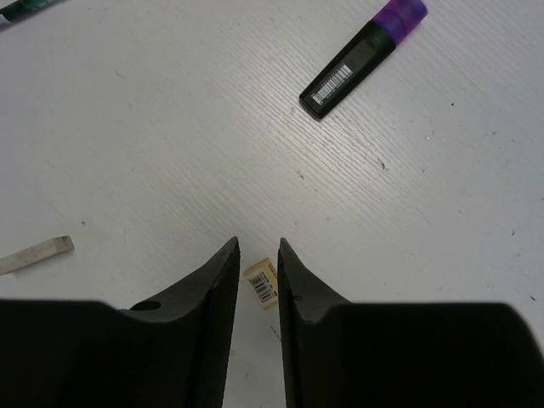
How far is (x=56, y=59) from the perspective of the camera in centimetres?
26.0

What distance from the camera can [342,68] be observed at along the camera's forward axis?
0.235 meters

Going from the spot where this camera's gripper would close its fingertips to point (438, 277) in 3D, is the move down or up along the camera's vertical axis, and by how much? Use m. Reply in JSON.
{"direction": "down", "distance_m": 0.035}

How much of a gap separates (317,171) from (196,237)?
0.106m

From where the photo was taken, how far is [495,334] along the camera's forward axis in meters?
0.032

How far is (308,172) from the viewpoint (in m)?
0.253

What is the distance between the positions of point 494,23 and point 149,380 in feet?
1.005

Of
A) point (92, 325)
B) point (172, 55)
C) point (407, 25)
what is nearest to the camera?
point (92, 325)

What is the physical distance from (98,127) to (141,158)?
4.3cm

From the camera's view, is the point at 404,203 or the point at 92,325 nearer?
the point at 92,325

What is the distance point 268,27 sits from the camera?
0.818 ft

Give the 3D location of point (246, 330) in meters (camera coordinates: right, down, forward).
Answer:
(-0.020, 0.095, 0.262)

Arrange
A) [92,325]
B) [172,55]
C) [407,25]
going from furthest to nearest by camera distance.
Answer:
1. [172,55]
2. [407,25]
3. [92,325]

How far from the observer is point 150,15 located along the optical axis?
0.254 m

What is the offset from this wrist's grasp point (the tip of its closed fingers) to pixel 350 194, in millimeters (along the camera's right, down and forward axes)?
(65, -28, 102)

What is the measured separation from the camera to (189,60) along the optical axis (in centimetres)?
25.4

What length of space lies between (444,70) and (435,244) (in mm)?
129

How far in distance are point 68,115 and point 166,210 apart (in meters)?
0.109

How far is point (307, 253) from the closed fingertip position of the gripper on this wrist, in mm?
113

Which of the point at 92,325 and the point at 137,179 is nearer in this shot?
the point at 92,325

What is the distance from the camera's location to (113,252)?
10.43 inches

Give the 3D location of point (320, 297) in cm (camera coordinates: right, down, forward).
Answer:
(1.2, 2.2, 8.4)

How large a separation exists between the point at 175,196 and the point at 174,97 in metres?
0.077

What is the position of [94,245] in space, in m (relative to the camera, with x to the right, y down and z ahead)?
(-0.143, 0.029, 0.266)

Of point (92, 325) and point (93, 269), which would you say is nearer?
point (92, 325)

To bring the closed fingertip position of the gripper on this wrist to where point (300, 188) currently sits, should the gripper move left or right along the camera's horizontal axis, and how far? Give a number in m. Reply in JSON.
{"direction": "right", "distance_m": 0.028}

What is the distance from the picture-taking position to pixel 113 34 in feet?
0.841
